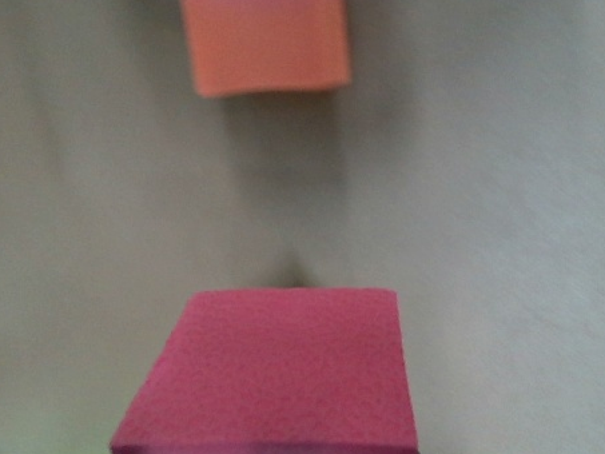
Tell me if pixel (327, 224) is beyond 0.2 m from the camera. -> Yes
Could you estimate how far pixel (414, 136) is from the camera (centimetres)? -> 28.0 cm
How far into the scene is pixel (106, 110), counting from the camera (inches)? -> 12.9 in
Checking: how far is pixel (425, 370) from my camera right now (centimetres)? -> 32.4 cm
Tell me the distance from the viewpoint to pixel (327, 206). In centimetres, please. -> 30.6 cm
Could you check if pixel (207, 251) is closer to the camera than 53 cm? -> Yes
